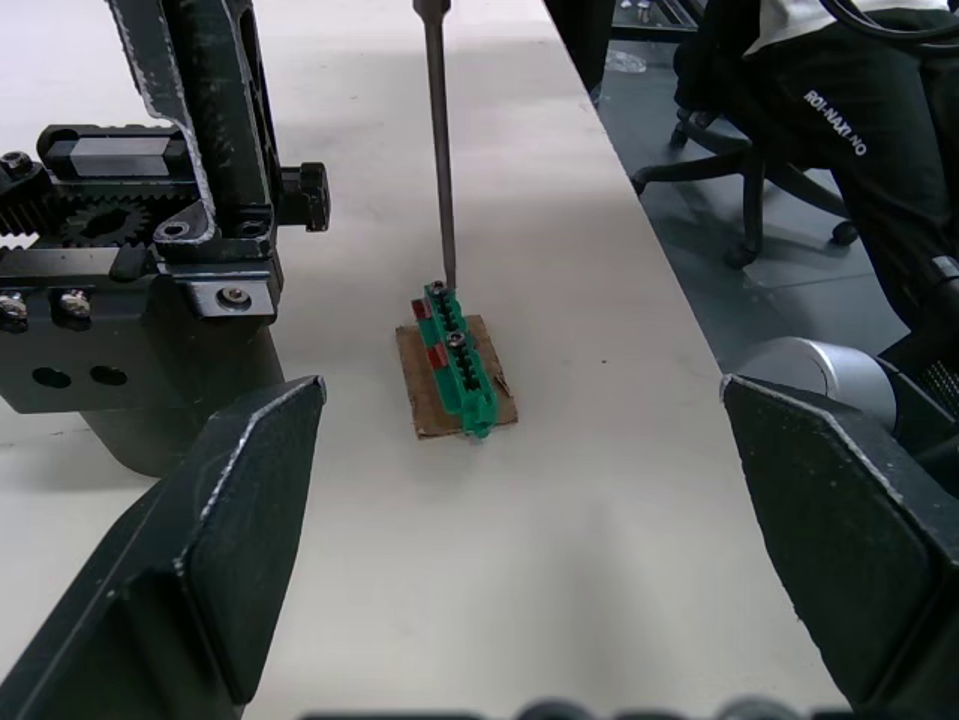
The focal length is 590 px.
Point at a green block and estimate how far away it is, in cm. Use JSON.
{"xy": [465, 386], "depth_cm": 15.2}
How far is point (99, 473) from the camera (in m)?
0.145
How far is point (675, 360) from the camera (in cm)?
17.6
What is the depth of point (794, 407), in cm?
8.0
